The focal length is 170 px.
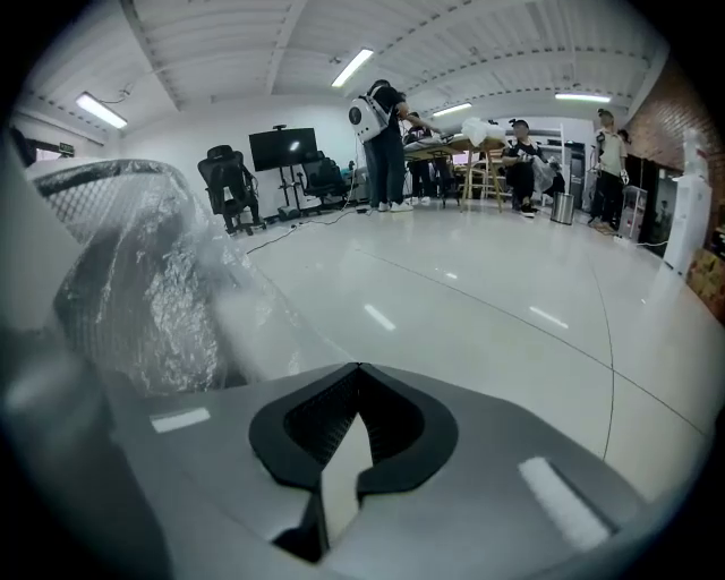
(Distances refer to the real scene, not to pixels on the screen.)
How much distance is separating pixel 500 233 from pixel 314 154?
127.17 inches

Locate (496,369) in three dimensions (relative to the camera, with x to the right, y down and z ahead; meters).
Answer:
(0.193, 0.123, 0.190)

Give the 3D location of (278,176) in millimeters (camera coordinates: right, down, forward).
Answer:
(-1645, -2138, 2888)

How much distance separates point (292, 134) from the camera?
247.1 centimetres

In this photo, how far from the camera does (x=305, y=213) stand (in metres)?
3.18

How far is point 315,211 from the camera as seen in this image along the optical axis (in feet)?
11.03

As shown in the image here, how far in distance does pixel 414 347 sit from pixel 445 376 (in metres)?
0.07

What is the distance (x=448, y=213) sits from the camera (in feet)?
4.81

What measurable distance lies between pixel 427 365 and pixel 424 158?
2.91 metres

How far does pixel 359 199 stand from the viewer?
4063 mm

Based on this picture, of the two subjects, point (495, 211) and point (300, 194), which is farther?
point (300, 194)

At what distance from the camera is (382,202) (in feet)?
6.24

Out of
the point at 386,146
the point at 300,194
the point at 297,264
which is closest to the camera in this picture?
the point at 297,264

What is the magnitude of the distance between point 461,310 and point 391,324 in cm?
14.7

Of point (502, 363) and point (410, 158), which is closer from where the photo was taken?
point (502, 363)

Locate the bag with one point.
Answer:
[216, 282]

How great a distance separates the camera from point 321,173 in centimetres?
280.2

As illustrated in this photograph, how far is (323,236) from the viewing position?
107.6 cm
